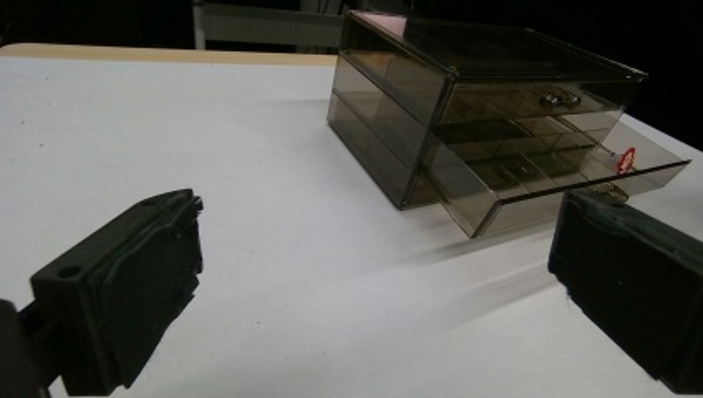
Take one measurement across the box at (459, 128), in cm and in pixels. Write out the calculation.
Physical size ~ 29.6 cm
Opposite edges: (328, 114), (666, 151)
Apparent size = sqrt((666 - 328)**2 + (151 - 114)**2) = 340 px
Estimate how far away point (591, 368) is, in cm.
19.3
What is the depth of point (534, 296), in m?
0.227
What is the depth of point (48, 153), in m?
0.234
